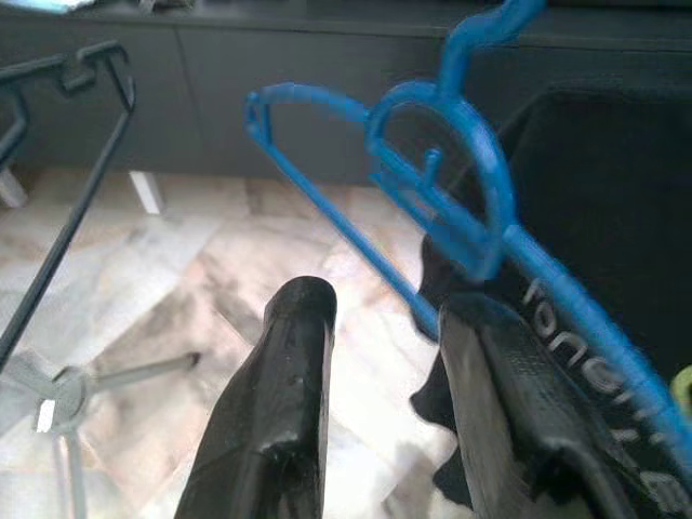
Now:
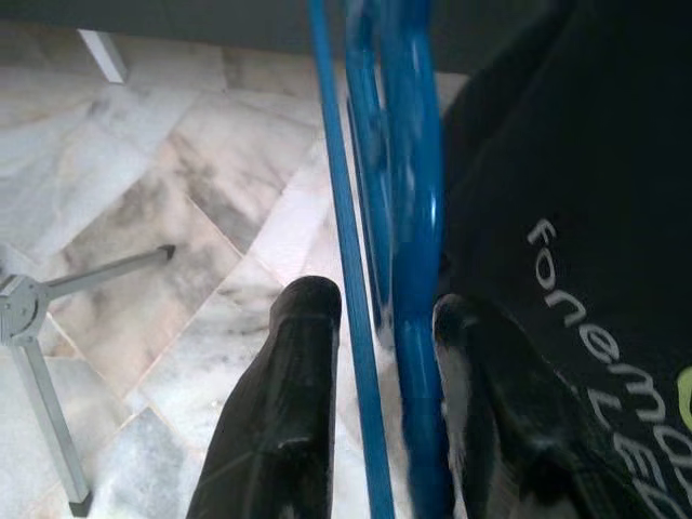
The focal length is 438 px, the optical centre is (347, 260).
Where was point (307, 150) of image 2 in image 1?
[322, 264]
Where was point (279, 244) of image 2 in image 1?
hidden
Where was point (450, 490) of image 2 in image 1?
on the gripper
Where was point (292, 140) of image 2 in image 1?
[308, 255]
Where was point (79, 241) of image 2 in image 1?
[110, 351]
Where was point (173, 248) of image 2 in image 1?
[198, 354]
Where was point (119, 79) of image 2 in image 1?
[156, 211]
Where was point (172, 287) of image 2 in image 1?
[196, 392]
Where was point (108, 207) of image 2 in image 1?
[139, 319]
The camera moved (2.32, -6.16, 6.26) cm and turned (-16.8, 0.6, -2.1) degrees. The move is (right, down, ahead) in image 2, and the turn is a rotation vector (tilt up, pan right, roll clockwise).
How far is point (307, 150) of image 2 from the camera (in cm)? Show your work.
Same point in image 1: (322, 264)
Lens distortion: small
Without the rotation = (322, 264) rotated by (16.8, -0.6, 2.1) degrees = (319, 131)
Disparity in y = 131 - 150 = -19 px
Pixels from centre = 131 - 260 = -129 px
Depth = (focal length * move down - pixels from centre * move ahead) / disparity = (438 * (-6.16) - (-129) * 6.26) / (-19) = (-2698.08 - (-807.54)) / (-19) = -1890.54 / (-19) = 99.5 cm
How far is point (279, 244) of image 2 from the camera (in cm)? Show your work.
Same point in image 1: hidden, so can't triangulate
Depth ~ 90.5 cm
